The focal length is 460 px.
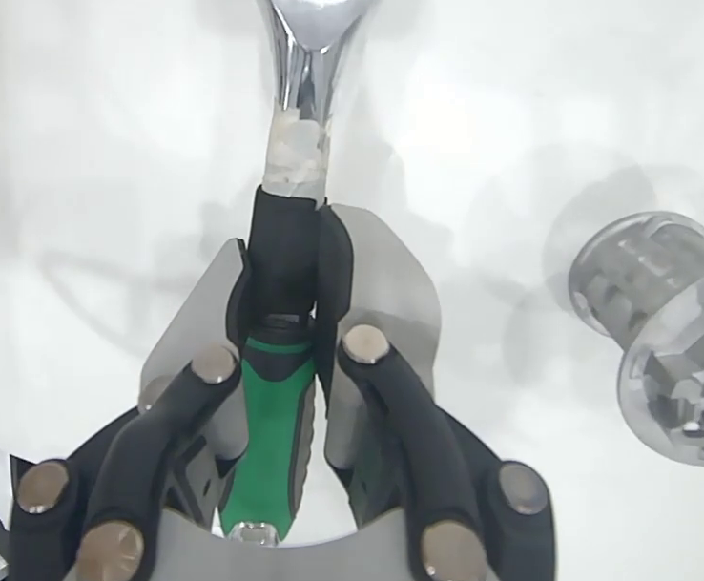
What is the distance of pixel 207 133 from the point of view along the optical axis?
0.151 meters

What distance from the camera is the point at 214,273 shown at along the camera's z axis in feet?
0.366

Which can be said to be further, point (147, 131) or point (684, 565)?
point (684, 565)

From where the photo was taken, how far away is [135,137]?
15.4 centimetres

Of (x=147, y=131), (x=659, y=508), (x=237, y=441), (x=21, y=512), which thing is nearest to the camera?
(x=21, y=512)

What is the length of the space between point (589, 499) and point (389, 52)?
19.3 centimetres

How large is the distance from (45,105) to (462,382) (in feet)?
0.619

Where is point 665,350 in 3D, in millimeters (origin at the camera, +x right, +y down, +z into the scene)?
(72, 14, 114)

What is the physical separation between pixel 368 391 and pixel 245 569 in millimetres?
32

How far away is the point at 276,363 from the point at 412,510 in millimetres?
54

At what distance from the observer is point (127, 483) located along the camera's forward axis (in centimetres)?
6.6

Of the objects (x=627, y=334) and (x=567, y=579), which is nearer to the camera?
(x=627, y=334)

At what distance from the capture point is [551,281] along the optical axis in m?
0.166

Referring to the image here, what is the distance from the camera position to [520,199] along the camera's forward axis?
0.153 m

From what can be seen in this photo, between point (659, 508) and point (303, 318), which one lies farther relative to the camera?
point (659, 508)

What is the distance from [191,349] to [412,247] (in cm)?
9.4

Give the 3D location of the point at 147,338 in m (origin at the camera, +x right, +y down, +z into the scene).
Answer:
(-0.088, 0.023, 0.195)

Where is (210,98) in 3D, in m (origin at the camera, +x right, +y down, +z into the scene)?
(-0.048, -0.062, 0.145)

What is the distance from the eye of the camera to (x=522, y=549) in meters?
0.069

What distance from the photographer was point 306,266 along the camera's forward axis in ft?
0.376

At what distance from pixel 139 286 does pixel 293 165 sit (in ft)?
0.355

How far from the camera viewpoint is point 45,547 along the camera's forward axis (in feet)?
0.203

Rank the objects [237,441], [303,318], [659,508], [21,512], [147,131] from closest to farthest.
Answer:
[21,512] < [237,441] < [303,318] < [147,131] < [659,508]
